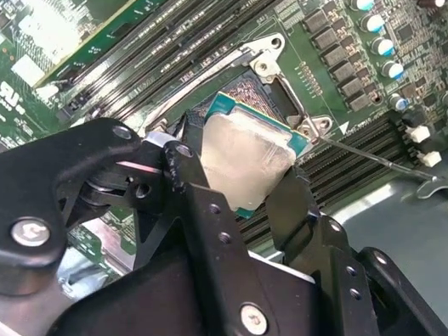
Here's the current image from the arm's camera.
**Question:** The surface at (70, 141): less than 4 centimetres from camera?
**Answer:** nope

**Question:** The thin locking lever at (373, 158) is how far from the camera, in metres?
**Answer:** 0.212 metres

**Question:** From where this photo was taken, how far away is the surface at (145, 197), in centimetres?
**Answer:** 10.6 centimetres

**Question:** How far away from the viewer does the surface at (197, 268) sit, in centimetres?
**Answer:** 7.1 centimetres

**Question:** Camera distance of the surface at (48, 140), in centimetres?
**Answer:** 8.4 centimetres

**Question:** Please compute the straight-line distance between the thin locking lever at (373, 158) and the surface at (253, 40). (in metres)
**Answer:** 0.105 metres

